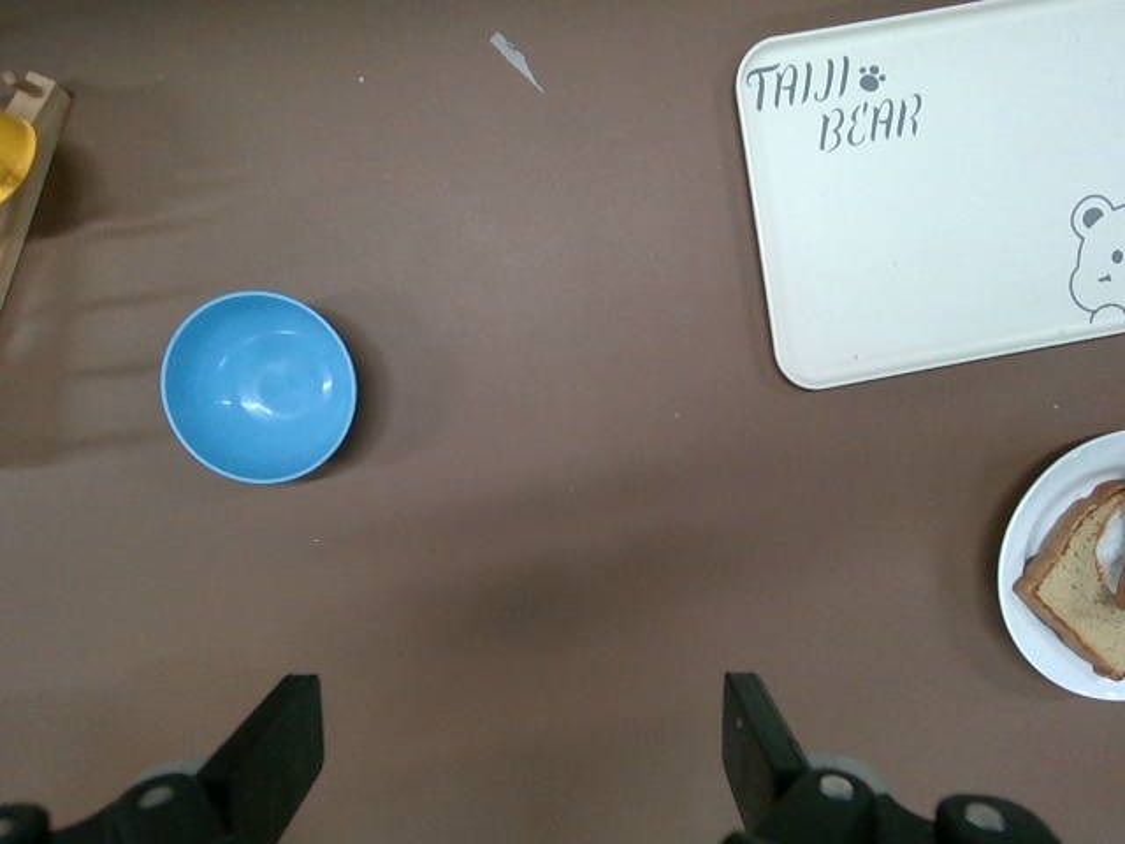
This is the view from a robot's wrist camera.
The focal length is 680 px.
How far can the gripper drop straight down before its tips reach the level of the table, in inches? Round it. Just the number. 15
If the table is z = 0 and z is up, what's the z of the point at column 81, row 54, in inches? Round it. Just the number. 0
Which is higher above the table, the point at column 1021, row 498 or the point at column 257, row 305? point at column 257, row 305
